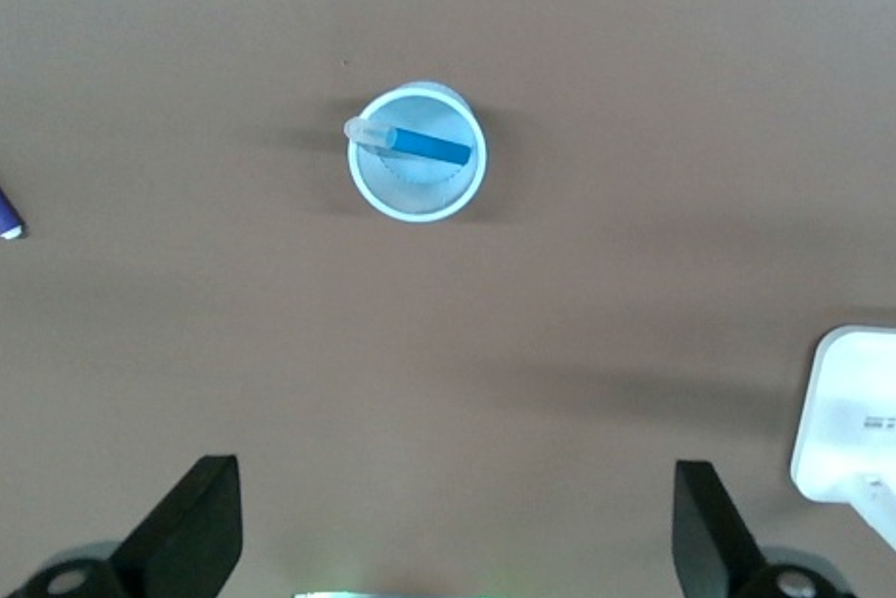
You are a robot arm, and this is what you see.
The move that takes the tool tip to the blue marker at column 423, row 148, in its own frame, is 4.9cm left, 6.1cm up and 37.2cm forward.
